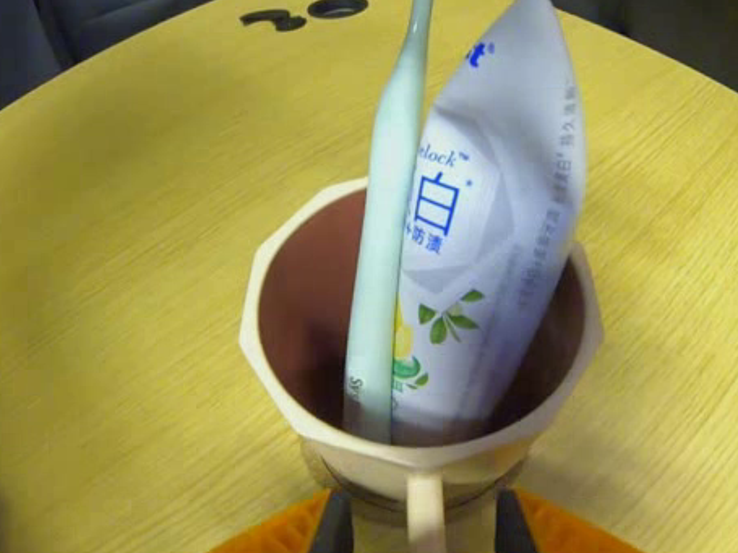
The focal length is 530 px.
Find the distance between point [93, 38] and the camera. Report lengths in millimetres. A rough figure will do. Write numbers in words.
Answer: Six hundred ninety-six millimetres
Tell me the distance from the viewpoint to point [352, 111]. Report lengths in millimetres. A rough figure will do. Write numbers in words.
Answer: Two hundred ninety-eight millimetres
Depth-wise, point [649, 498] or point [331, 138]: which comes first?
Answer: Point [649, 498]
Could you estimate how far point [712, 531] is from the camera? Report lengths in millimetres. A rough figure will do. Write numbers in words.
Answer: One hundred thirty-nine millimetres
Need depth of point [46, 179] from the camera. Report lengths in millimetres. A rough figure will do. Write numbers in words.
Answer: Three hundred seven millimetres
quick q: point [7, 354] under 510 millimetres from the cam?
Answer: Yes
